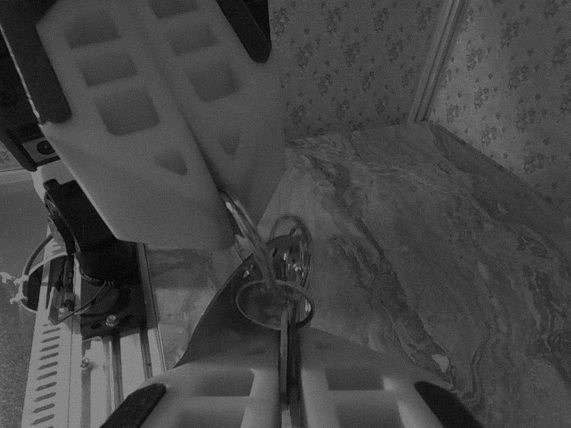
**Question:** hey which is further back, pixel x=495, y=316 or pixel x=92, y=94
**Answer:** pixel x=495, y=316

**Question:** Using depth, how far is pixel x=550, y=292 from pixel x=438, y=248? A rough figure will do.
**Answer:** 16 cm

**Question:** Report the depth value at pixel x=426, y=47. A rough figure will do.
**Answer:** 82 cm

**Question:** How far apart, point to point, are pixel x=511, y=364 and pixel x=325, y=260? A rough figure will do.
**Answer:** 25 cm

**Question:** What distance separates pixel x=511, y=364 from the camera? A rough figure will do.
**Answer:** 40 cm

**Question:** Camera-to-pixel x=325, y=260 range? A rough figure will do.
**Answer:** 50 cm

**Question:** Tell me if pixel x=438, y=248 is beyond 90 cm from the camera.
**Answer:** no

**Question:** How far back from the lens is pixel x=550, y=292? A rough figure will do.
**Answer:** 48 cm

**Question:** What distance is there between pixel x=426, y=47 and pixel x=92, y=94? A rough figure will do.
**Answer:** 92 cm

